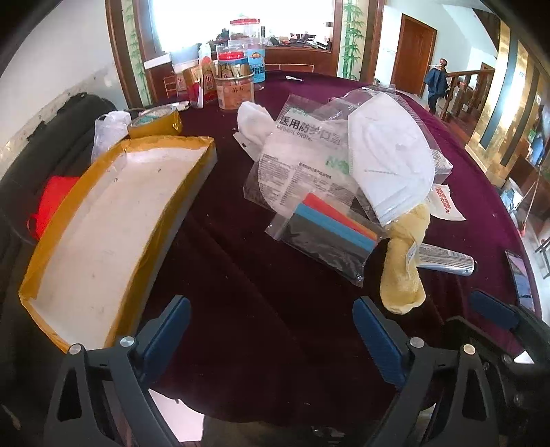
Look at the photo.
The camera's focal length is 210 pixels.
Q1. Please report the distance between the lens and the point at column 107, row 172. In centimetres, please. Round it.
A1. Roughly 24 cm

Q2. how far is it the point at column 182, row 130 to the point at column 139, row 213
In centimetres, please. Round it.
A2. Roughly 22 cm

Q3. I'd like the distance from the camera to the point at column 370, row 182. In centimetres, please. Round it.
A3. Roughly 16 cm

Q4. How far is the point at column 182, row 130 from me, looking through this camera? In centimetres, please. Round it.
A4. Roughly 34 cm

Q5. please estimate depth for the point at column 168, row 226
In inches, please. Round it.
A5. Roughly 7 in

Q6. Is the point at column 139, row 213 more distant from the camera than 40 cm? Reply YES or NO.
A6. NO

